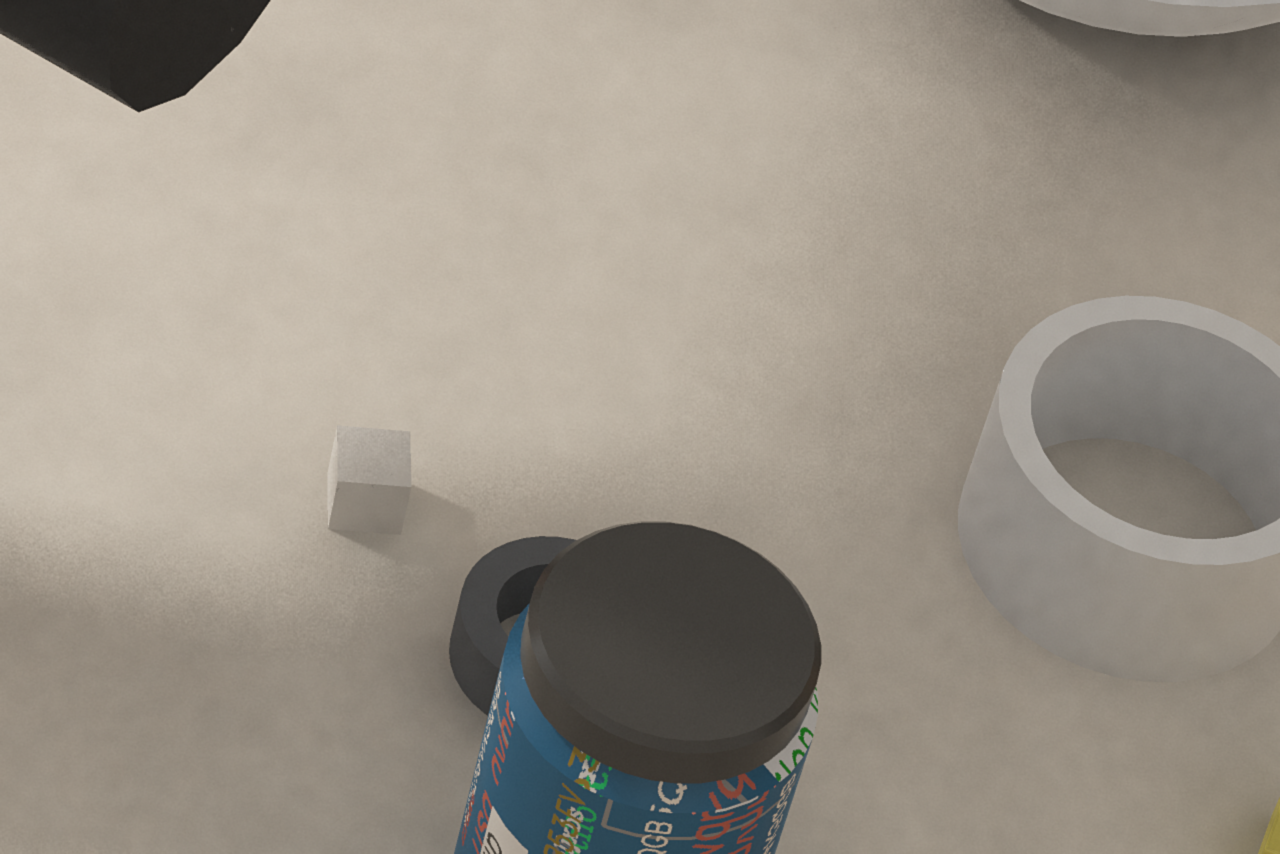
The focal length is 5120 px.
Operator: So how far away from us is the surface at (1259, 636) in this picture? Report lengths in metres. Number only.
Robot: 1.34
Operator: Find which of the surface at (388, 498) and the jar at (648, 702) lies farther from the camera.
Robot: surface at (388, 498)
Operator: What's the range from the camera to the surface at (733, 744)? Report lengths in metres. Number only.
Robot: 1.13
